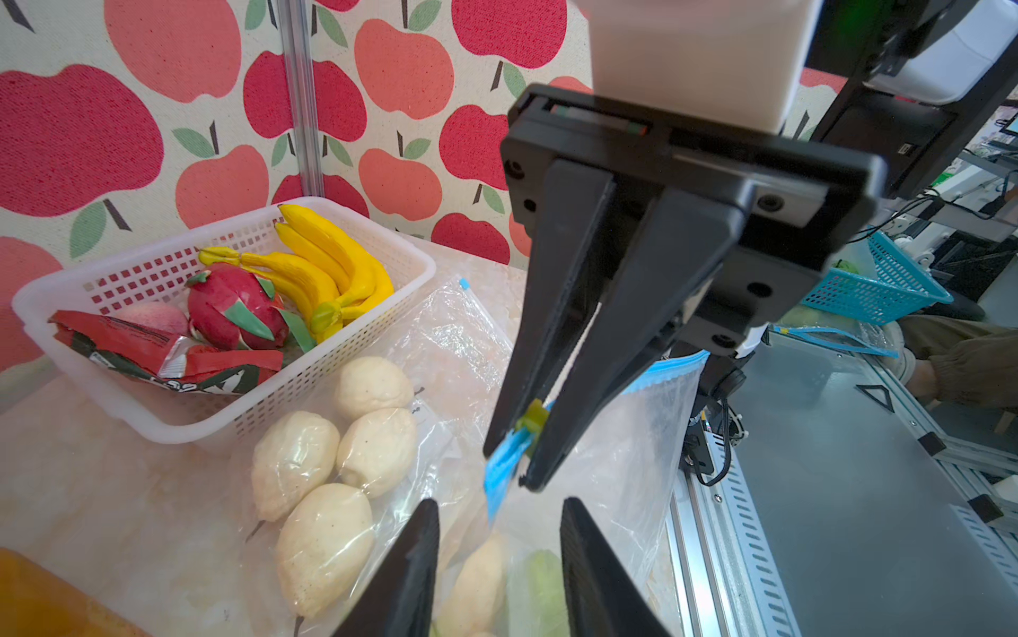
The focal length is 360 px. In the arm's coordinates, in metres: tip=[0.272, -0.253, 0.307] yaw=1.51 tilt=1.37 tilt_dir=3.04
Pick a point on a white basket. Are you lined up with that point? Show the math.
White basket: pixel (307, 379)
Going straight down, the gripper lands: below the image
Gap right in the image ≈ -0.166 m
Gap up in the image ≈ 0.207 m
Image right, in the arm's axes = (cos(yaw), sin(yaw)) = (cos(1.51), sin(1.51)) = (0.061, 0.998)
Image up, in the arm's axes = (-sin(yaw), cos(yaw)) = (-0.998, 0.061)
Move = gap right × image right + gap up × image up = -0.166 × (0.061, 0.998) + 0.207 × (-0.998, 0.061) = (-0.217, -0.153) m
Target = tip + move = (0.272, -0.253) + (-0.217, -0.153) = (0.055, -0.406) m
Length of the move = √((-0.217)² + (-0.153)²) = 0.266 m
Lined up (within 0.02 m)? 0.266 ≥ 0.02, so no
